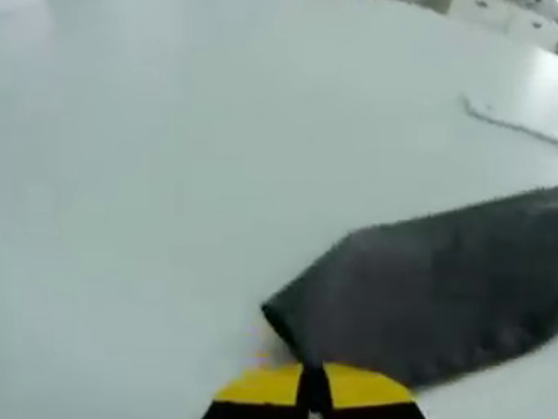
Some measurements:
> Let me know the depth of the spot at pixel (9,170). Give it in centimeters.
About 22.5 centimeters.
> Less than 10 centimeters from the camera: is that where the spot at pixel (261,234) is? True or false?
False.
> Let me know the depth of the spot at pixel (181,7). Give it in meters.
About 0.550 meters.
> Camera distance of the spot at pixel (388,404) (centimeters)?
About 8.1 centimeters.
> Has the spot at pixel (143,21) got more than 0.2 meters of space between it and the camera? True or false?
True.
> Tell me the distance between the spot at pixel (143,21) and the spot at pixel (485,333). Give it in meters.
About 0.587 meters.
